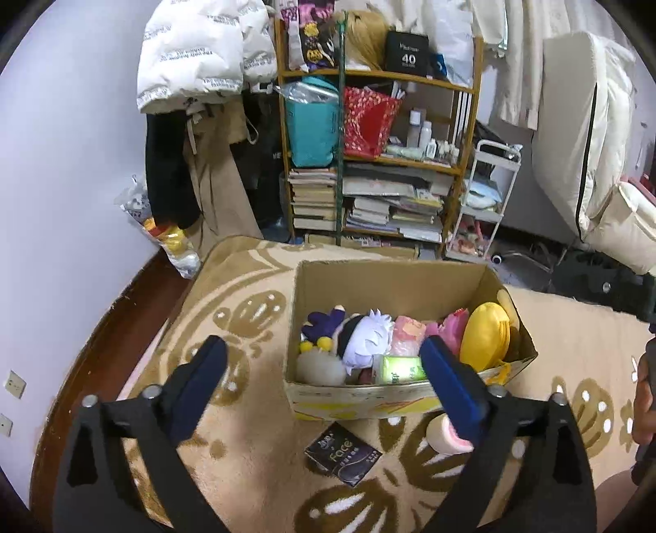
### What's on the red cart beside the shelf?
The cart beside the shelf is white, not red, and it holds assorted small items.

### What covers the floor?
A beige and brown patterned rug

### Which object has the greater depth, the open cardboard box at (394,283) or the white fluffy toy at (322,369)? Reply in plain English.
My answer is the open cardboard box.

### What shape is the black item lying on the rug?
It is flat and rectangular.

